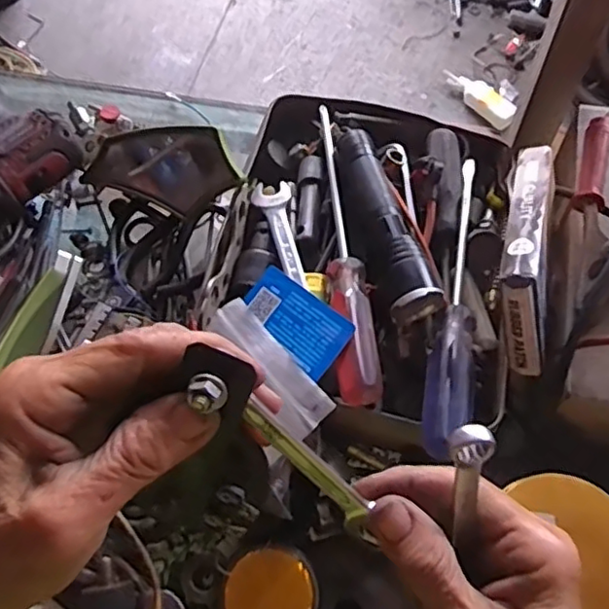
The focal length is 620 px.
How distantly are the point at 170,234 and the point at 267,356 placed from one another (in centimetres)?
18.9

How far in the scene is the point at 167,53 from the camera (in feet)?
6.825

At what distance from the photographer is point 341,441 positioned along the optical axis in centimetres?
37.2

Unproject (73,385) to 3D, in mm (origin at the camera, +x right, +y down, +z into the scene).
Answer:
(-77, 27, 207)

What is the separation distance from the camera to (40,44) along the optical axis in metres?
2.116

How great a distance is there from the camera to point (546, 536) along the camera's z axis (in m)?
0.244

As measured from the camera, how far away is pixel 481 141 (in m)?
0.480

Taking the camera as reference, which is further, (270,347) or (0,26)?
(0,26)

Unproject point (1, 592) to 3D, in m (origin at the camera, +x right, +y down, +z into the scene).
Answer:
(-0.098, 0.094, 0.201)

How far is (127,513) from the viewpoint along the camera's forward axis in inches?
14.91

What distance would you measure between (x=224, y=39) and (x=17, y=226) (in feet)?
5.952

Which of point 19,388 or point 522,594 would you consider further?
point 522,594

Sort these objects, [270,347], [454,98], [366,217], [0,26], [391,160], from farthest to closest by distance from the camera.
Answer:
[0,26] → [454,98] → [391,160] → [366,217] → [270,347]

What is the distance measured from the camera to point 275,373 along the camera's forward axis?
32.4cm

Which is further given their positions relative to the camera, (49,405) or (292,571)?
(292,571)

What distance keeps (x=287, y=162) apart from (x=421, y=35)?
1.871 meters

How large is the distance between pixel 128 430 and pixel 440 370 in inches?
7.78

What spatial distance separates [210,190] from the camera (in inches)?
17.56

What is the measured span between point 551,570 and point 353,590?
157mm

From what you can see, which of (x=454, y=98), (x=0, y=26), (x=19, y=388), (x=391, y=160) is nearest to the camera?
(x=19, y=388)

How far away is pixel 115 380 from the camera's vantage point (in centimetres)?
21.2

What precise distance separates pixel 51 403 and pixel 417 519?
14.3 cm

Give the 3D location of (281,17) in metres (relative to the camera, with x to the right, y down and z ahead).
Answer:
(-0.078, -0.984, 2.123)
